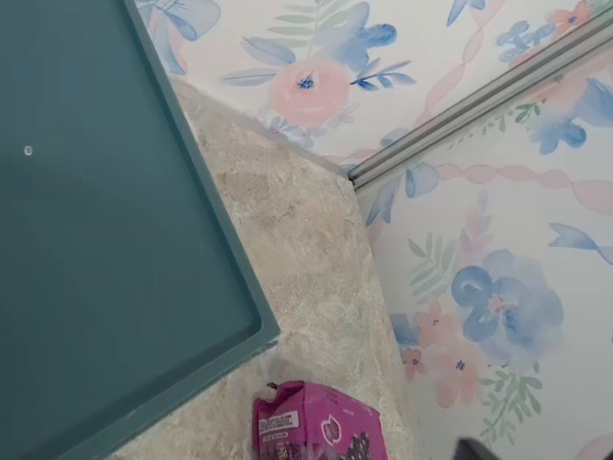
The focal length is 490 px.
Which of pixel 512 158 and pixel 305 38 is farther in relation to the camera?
pixel 512 158

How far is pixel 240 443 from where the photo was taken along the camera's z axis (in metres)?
0.474

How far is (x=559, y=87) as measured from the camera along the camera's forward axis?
0.773 metres

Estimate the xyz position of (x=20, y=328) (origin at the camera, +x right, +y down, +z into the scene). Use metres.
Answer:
(-0.088, 0.029, 0.141)

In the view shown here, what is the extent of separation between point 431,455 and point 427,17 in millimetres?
572

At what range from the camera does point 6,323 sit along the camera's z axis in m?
0.138

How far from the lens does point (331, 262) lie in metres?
0.725

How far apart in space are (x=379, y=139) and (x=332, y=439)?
520mm

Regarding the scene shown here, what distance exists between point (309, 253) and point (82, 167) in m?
0.519

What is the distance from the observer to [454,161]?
0.847 m

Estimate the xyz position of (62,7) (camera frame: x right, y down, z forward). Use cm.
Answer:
(-11.4, -9.7, 20.6)

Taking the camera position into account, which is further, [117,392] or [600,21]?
[600,21]

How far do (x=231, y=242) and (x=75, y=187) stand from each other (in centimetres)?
7.4

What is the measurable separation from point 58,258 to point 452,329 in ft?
2.340

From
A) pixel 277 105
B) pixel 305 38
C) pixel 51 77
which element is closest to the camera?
pixel 51 77

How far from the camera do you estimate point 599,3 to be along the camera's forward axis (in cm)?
73.1

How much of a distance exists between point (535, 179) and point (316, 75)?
33.8 centimetres

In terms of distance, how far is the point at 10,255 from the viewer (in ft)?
0.482

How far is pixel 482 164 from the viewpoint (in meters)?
0.820

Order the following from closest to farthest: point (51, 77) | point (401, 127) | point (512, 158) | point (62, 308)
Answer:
1. point (62, 308)
2. point (51, 77)
3. point (512, 158)
4. point (401, 127)

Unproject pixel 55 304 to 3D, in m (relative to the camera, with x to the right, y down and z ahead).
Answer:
(-0.083, 0.023, 0.153)

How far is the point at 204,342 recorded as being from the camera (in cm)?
19.4

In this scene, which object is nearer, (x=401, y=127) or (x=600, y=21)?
(x=600, y=21)
